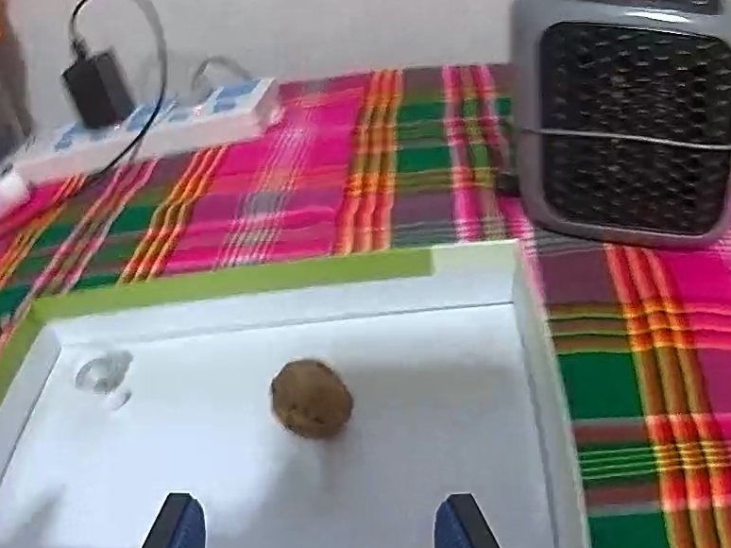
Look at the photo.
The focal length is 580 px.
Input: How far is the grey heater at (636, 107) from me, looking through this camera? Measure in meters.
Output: approximately 0.201 m
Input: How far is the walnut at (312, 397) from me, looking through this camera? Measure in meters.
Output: approximately 0.206 m
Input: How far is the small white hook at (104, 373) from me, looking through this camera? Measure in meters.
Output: approximately 0.255 m
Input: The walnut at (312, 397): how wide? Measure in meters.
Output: approximately 0.032 m
